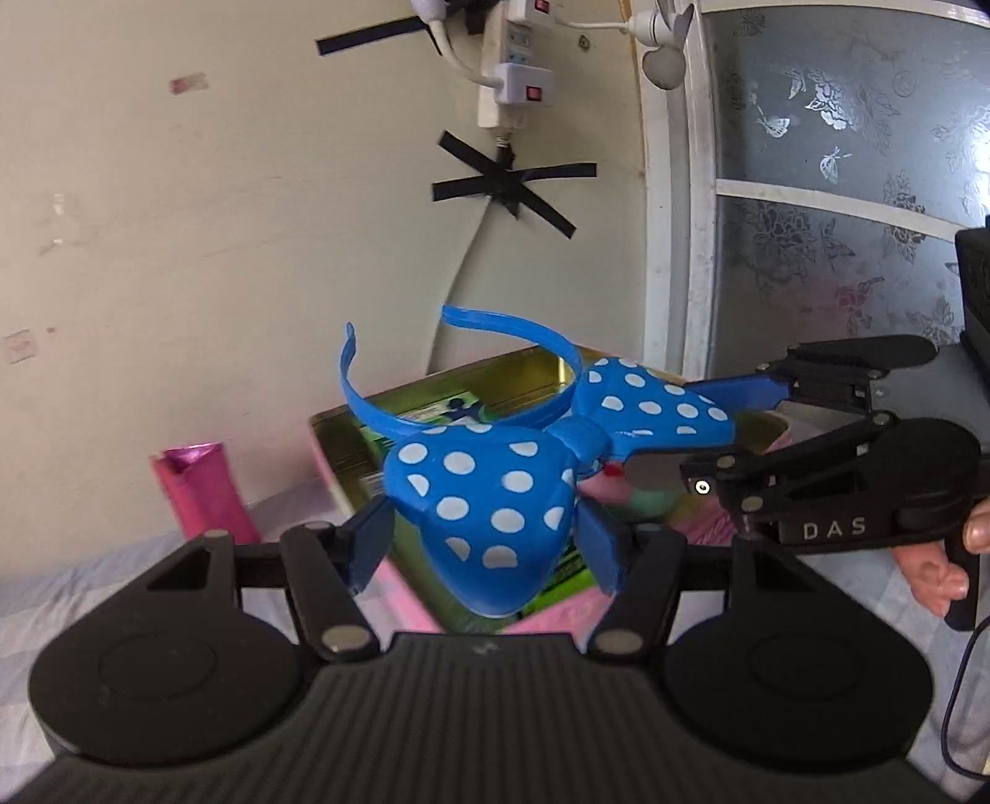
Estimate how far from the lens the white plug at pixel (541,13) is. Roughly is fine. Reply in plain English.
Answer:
The camera is 0.32 m from the white plug at pixel (541,13).
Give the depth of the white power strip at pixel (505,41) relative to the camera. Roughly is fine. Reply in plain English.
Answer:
Somewhere near 0.34 m.
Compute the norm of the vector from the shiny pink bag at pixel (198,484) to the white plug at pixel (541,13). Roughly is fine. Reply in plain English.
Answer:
Best guess: 0.49 m.
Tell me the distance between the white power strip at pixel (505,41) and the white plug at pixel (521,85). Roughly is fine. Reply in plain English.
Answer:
I get 0.05 m.
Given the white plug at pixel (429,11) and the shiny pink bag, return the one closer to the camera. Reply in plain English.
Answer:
The shiny pink bag sits closer.
